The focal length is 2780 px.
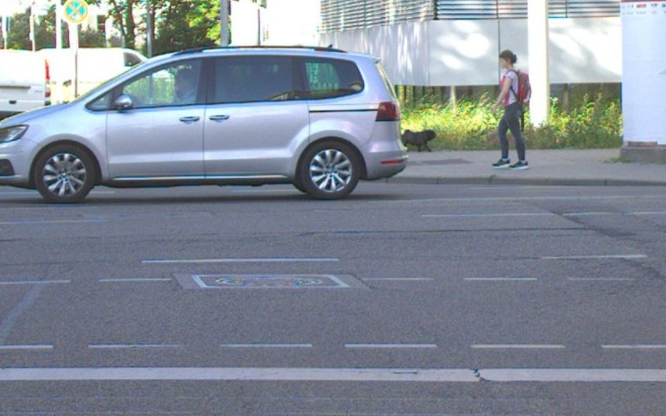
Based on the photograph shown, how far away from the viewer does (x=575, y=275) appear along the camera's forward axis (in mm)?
19712

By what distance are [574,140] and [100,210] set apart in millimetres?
15597

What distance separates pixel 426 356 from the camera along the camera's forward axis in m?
14.8

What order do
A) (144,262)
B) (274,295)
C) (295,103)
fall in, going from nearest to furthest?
(274,295) → (144,262) → (295,103)

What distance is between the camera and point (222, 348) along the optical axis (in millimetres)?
15041

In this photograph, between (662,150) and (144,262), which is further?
(662,150)

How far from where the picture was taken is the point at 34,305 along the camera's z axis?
1739 centimetres

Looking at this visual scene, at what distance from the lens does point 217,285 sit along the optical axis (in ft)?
61.1

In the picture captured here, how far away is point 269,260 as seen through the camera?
68.8ft

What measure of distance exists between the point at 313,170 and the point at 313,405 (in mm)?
18121

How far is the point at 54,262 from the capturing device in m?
21.1

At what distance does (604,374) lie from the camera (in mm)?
14133

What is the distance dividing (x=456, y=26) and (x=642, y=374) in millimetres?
35323

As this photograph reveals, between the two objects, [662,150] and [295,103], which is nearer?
[295,103]

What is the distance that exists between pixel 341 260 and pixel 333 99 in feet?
32.7

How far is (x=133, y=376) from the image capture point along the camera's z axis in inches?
541

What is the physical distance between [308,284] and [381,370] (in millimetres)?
4558

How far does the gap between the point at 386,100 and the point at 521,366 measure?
16.5 metres

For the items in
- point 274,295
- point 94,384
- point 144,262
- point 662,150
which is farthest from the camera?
point 662,150

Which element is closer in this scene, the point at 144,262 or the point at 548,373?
the point at 548,373

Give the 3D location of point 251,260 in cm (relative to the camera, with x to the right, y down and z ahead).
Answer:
(-61, 39, 2096)

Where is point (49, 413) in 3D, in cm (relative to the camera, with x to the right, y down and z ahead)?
(-126, 90, 1238)

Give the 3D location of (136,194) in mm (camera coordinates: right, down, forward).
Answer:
(-2160, -151, 30619)
